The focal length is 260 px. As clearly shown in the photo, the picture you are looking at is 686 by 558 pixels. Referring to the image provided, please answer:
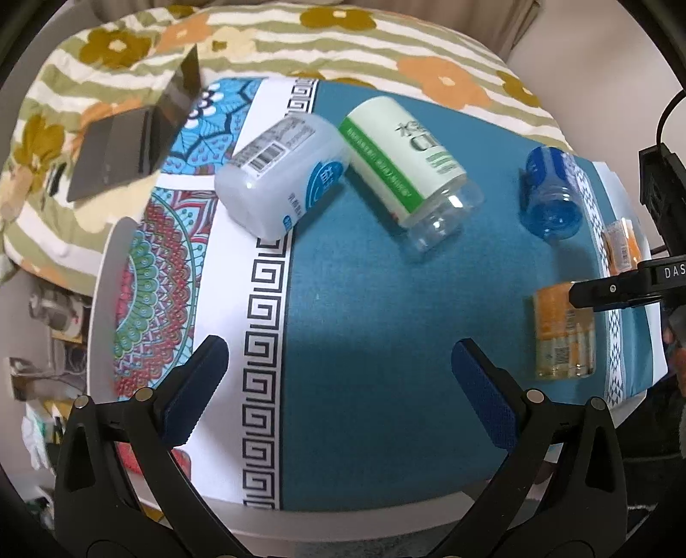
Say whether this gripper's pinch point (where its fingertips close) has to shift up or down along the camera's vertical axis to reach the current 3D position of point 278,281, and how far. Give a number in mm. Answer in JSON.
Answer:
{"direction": "up", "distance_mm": 23}

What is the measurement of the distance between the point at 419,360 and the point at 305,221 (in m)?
0.129

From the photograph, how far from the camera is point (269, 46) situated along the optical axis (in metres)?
0.553

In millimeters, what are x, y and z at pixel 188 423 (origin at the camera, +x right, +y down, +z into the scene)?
(-51, 53, 66)

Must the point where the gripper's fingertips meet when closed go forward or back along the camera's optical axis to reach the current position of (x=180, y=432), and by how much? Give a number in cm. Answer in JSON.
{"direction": "back", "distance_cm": 7.1}

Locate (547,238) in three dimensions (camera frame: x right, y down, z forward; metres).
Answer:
(0.219, -0.026, 0.217)

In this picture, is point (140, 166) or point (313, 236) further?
point (140, 166)

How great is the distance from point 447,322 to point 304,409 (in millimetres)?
119

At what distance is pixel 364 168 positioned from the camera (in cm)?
17.3

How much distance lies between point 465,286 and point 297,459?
0.177m

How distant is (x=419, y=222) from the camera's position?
0.171 m

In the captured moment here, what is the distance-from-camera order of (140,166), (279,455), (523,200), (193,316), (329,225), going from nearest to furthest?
(279,455) < (193,316) < (329,225) < (523,200) < (140,166)

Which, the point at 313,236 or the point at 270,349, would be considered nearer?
the point at 270,349

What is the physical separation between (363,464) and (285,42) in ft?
2.975

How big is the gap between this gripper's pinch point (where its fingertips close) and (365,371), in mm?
52

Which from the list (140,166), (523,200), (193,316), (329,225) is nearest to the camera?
(193,316)

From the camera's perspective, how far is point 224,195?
0.474 ft

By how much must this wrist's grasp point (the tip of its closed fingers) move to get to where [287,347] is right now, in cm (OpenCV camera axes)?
(-3.4, 1.9, 3.2)

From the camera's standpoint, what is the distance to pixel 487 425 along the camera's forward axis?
7.1 cm

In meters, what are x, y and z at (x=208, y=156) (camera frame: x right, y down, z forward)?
(-0.116, -0.095, 0.198)

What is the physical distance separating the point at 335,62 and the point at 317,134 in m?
0.593

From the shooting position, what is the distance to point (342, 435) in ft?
0.487

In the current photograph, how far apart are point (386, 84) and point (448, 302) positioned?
1.913ft

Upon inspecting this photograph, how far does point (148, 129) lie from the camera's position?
43.7 centimetres

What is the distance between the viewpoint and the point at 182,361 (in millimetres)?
148

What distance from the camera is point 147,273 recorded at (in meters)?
0.156

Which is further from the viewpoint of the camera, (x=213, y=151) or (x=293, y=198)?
(x=213, y=151)
